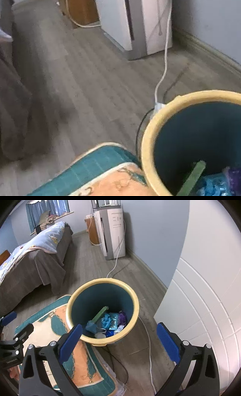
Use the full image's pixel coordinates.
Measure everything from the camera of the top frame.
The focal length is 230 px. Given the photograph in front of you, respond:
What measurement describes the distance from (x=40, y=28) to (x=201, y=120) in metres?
1.651

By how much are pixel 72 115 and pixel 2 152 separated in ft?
0.971

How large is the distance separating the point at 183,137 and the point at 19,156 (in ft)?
1.817

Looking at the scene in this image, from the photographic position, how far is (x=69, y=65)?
3.638ft

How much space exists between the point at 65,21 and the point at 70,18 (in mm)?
239

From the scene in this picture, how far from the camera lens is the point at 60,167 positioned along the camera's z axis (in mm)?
649

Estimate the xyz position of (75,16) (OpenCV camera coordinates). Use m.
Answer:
(-0.307, -0.556, 1.477)

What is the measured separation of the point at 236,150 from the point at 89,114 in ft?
1.698

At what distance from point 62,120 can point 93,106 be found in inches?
4.70

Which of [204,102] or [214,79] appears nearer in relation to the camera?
[204,102]

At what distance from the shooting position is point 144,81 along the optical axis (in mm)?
899

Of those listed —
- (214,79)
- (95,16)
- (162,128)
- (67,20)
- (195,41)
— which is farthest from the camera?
(67,20)

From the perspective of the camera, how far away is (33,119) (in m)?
0.841

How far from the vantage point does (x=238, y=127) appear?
39.6cm

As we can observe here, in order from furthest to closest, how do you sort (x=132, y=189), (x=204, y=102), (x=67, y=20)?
(x=67, y=20)
(x=204, y=102)
(x=132, y=189)

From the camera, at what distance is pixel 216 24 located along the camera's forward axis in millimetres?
804

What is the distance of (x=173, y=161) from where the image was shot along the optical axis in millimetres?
412

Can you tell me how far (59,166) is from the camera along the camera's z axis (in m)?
0.652

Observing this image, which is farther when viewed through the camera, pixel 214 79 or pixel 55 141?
pixel 214 79

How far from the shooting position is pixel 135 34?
970mm

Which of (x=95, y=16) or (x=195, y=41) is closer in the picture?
(x=195, y=41)

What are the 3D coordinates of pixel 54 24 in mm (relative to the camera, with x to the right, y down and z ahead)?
(-517, -577, 1690)

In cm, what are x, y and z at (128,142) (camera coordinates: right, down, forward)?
(2.3, 13.1, 67.7)
